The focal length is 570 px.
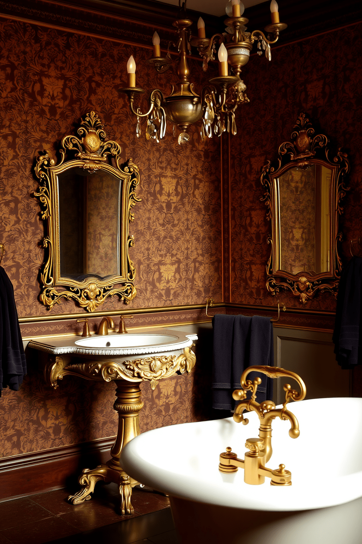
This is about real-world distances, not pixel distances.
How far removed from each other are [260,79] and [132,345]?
6.27 ft

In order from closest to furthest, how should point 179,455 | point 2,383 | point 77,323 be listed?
point 179,455, point 2,383, point 77,323

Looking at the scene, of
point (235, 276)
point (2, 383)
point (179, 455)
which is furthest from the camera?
point (235, 276)

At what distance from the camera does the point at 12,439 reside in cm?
311

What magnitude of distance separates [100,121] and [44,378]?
1.50 metres

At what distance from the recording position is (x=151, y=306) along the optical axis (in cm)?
364

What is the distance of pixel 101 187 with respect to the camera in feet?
11.1

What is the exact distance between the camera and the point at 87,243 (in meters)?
3.33

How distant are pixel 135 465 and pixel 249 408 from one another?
45 cm

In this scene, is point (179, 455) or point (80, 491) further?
point (80, 491)

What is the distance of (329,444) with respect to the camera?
7.82 ft

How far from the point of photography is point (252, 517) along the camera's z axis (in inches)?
60.2

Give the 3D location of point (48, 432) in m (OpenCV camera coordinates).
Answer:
(-0.75, 0.91, 3.23)

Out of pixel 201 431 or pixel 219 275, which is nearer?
pixel 201 431

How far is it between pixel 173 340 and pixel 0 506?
4.08 feet

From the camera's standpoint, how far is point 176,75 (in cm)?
368

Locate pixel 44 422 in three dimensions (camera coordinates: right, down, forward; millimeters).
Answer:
(-771, 846, 3215)

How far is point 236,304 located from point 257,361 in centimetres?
55

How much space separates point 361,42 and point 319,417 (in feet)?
6.72

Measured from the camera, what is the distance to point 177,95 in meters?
1.97

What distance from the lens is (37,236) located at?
3178 mm

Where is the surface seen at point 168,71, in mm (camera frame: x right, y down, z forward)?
(-82, -1287, 3662)

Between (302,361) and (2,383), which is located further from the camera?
(302,361)
